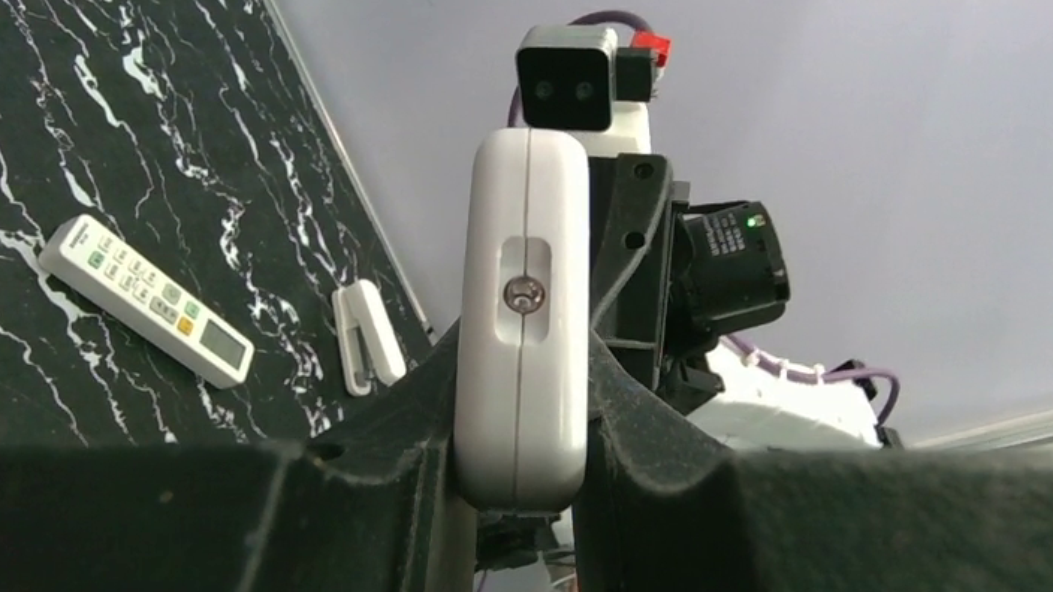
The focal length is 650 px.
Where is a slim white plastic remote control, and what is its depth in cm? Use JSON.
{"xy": [90, 259], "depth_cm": 37.4}
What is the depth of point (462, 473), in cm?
8.1
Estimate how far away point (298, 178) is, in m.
0.65
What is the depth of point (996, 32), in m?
0.65
